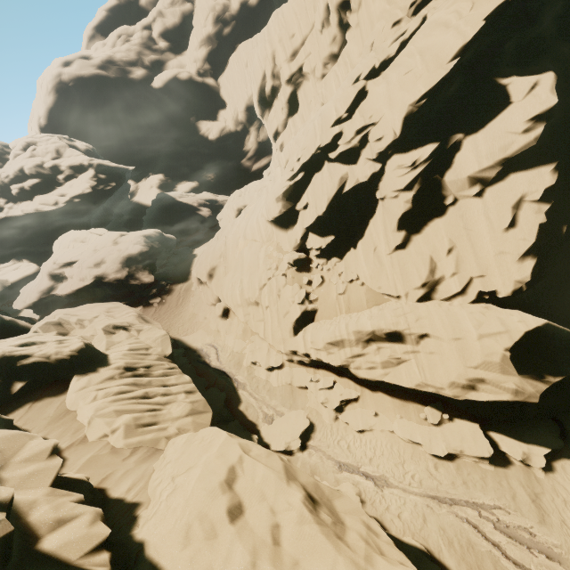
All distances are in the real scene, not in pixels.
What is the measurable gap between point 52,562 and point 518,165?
1871 centimetres

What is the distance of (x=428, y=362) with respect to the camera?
1331cm

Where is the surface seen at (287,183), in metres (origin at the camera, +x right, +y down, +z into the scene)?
(0.16, -7.22, 20.36)

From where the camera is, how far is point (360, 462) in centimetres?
1328

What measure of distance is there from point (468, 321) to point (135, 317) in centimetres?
2189

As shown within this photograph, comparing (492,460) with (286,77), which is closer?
(492,460)

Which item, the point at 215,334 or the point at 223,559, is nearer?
the point at 223,559

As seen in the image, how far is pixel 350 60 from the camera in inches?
950

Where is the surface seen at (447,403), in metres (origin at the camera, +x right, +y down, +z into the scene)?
(7.88, 5.76, 13.81)

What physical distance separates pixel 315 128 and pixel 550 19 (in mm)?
11462

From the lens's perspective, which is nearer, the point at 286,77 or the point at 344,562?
the point at 344,562

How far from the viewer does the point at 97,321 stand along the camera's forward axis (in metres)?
19.3

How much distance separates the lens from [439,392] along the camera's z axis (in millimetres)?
12953

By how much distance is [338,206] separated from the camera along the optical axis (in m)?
18.0

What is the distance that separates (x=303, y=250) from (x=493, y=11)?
14.6m

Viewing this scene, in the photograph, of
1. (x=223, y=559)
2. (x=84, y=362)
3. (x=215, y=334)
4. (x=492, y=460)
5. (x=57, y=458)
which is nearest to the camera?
(x=223, y=559)

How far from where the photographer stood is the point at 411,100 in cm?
1260

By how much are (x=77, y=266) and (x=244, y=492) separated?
33910 mm

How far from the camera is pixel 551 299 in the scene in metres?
13.5

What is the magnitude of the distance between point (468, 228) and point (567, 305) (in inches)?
237

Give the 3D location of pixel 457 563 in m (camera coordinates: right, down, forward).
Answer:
(5.65, 9.12, 9.34)

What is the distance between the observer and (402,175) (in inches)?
571

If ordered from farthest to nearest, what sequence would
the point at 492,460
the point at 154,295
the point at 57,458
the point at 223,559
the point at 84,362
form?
the point at 154,295, the point at 84,362, the point at 492,460, the point at 57,458, the point at 223,559
